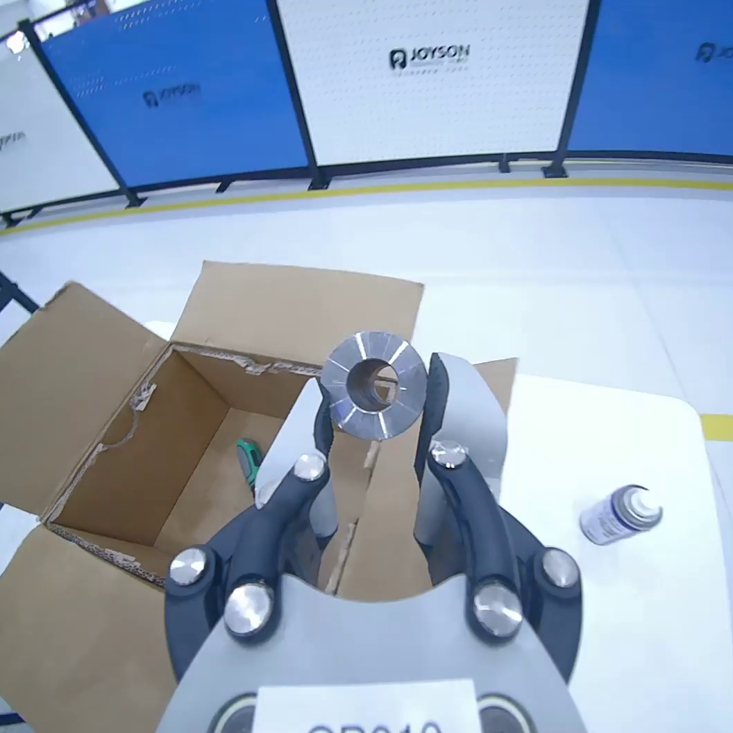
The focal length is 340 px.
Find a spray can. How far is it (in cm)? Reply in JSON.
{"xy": [632, 510], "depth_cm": 30.3}
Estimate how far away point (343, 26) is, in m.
1.560
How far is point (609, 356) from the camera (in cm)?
119.2
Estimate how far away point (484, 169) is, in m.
2.075
